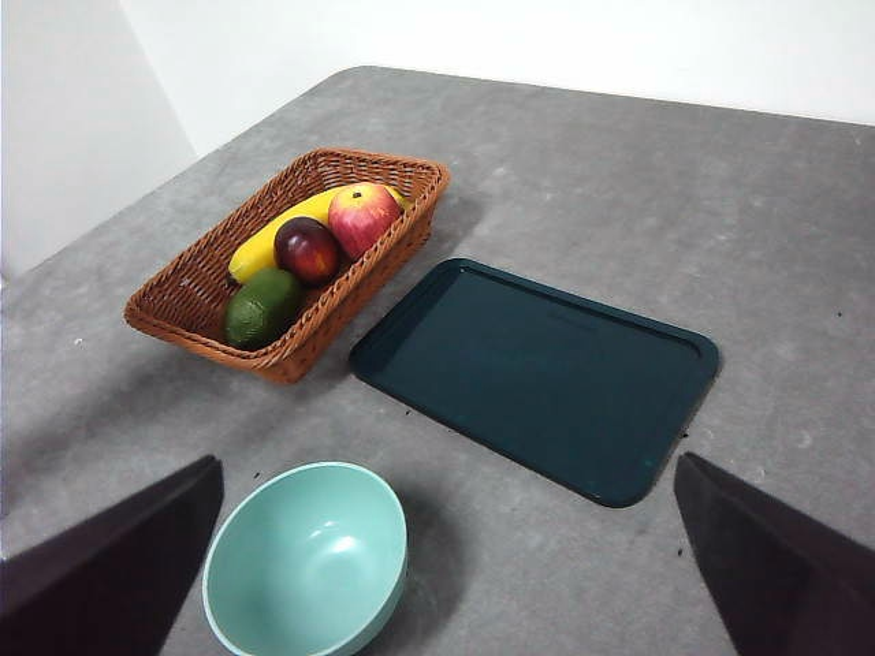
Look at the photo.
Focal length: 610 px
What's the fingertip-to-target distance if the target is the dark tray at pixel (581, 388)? It's 0.358 m.
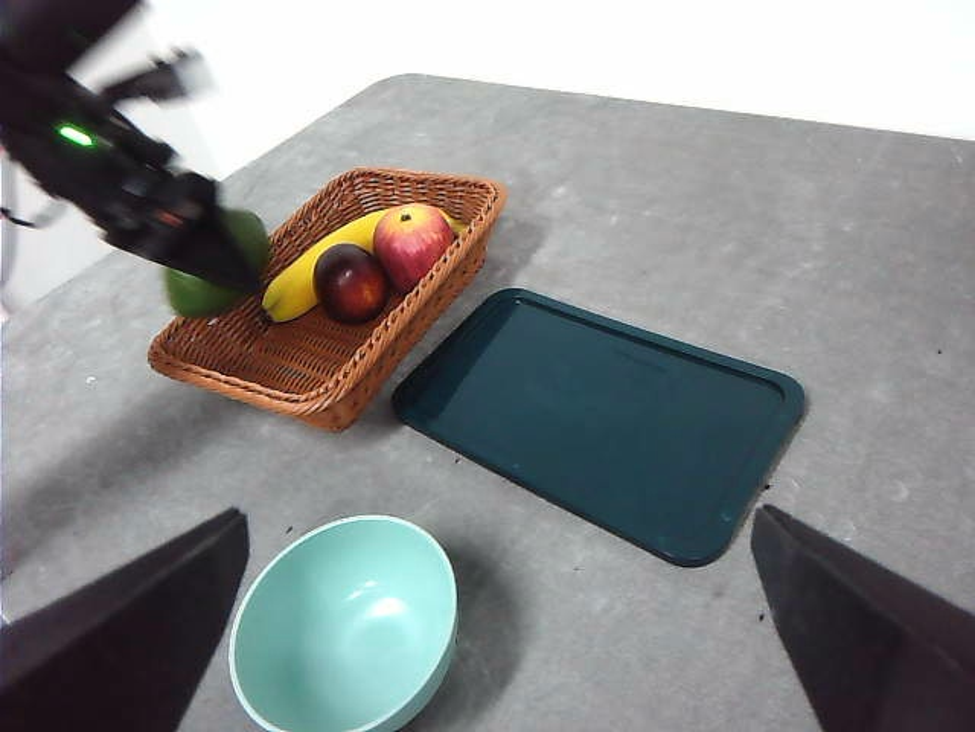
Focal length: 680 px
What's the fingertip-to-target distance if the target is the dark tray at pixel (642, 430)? It's 0.360 m.
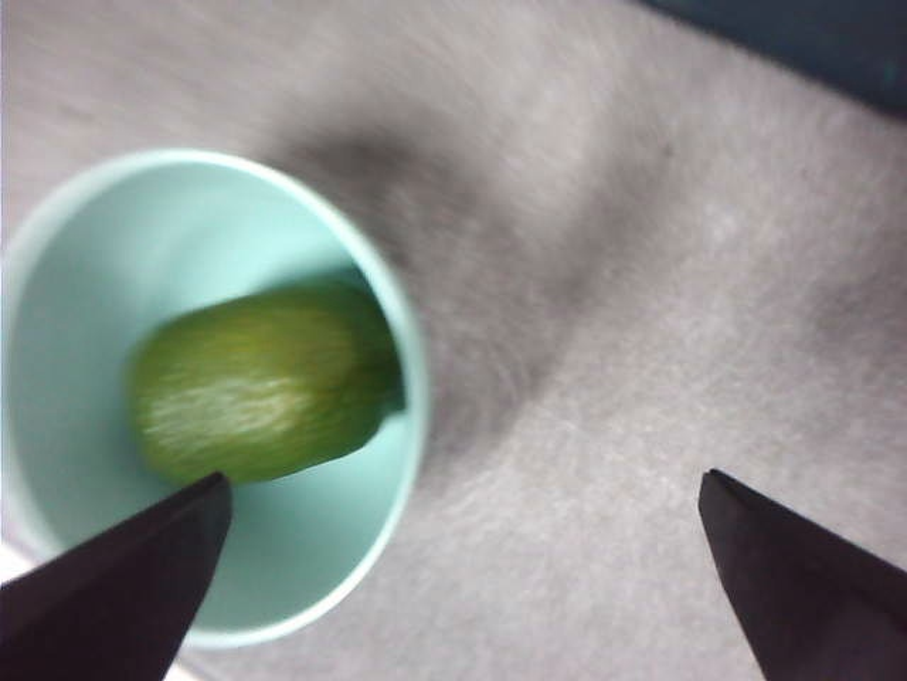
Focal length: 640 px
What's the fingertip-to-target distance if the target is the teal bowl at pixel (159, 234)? It's 0.112 m.
